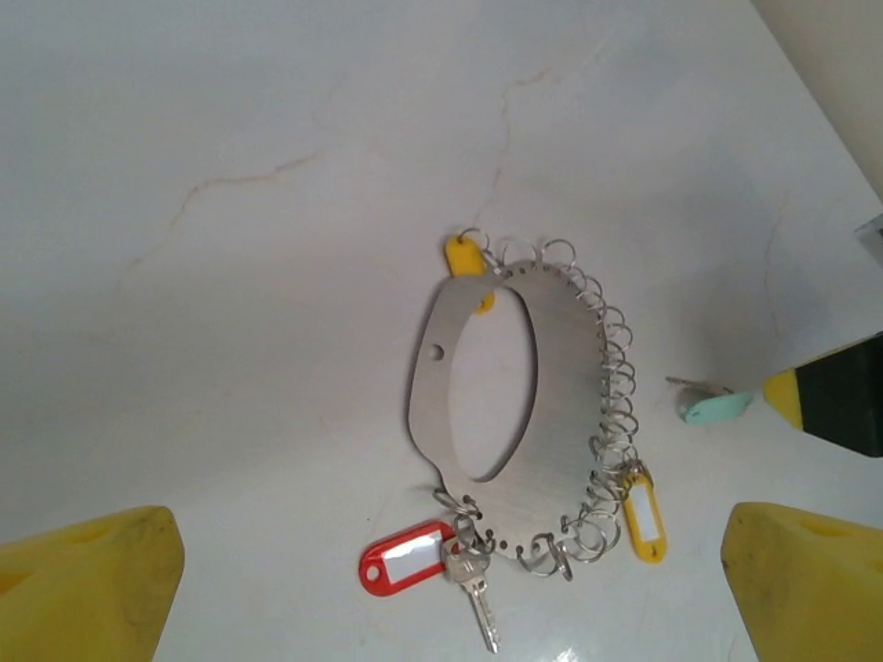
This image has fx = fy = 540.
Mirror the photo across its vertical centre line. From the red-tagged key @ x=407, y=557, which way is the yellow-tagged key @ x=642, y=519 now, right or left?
left
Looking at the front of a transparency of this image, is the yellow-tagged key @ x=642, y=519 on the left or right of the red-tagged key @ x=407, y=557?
right
